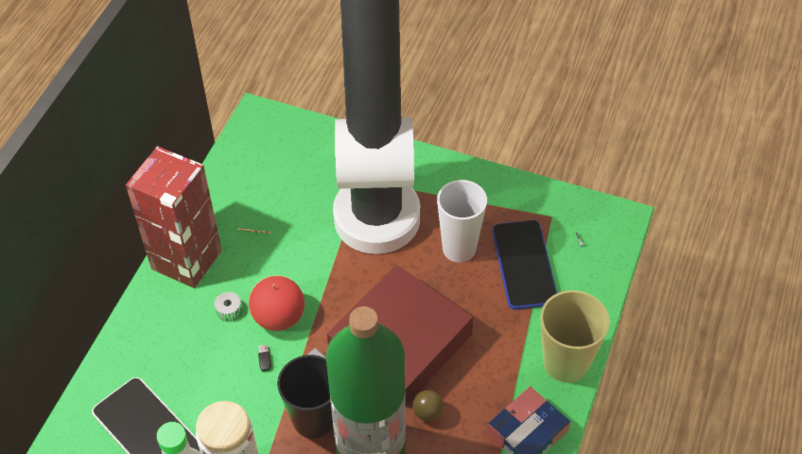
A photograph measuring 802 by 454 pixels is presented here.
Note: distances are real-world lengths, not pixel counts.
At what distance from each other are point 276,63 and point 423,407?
6.066 feet

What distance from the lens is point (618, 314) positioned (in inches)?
65.87

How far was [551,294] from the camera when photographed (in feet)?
5.52

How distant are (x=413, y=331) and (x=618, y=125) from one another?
164.0 centimetres

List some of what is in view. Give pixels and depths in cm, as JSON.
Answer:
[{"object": "cup", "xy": [306, 392], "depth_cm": 157.3}, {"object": "ball", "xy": [427, 406], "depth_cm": 154.8}]

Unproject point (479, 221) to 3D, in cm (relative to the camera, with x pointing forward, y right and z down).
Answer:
(164.9, 10.5, -0.7)

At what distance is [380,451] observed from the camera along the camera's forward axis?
1466 millimetres

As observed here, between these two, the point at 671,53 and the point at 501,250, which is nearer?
the point at 501,250

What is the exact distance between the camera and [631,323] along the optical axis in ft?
9.03

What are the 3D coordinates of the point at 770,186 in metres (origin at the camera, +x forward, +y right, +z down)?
(2.983, 0.901, -0.098)

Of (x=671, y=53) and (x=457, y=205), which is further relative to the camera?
(x=671, y=53)

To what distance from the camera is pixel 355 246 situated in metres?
1.73

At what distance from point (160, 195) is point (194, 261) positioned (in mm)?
144

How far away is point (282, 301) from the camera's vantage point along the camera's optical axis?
1.61 metres

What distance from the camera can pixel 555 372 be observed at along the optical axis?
5.229 ft

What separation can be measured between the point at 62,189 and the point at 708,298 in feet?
5.43

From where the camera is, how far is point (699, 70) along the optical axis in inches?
126.59

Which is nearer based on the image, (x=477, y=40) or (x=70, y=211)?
(x=70, y=211)
